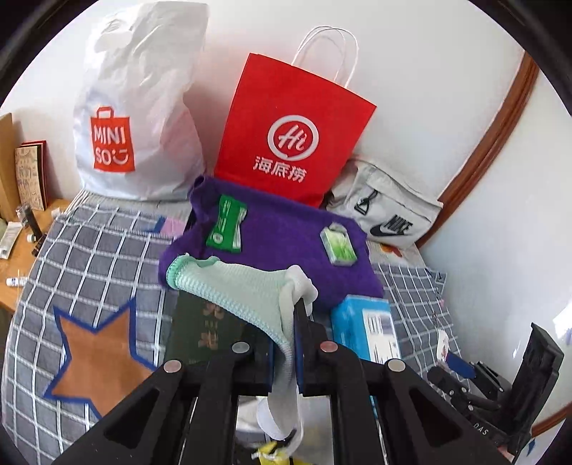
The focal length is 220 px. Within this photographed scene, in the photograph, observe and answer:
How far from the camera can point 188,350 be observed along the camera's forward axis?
0.17 metres

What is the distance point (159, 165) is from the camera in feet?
0.87

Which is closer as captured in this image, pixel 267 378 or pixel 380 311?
pixel 267 378

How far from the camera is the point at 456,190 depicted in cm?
55.5

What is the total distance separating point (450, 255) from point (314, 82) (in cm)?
68.4

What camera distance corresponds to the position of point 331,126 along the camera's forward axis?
319 millimetres

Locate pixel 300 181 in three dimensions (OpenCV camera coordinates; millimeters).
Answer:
(34, -127, 400)

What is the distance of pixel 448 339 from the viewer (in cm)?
39.7

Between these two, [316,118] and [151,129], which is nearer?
[151,129]

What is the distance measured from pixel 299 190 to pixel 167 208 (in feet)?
0.81

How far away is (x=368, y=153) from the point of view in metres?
0.49

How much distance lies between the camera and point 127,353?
0.18 metres

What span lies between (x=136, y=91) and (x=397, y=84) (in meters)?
0.51

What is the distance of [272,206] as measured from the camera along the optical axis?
0.42 meters

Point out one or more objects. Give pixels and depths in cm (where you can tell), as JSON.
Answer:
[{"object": "white Miniso bag", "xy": [136, 118], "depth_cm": 19.0}, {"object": "purple towel", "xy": [286, 243], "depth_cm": 39.0}, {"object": "wooden shelf", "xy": [23, 260]}, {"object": "red paper bag", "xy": [290, 132], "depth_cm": 32.3}, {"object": "grey Nike pouch", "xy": [390, 211], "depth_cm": 45.3}, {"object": "dark green book", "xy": [207, 333], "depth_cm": 18.9}]

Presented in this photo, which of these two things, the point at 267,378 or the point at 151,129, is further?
the point at 151,129

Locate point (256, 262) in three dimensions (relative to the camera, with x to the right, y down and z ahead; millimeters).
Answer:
(-40, 21, 339)

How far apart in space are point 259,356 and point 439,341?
1.694 feet
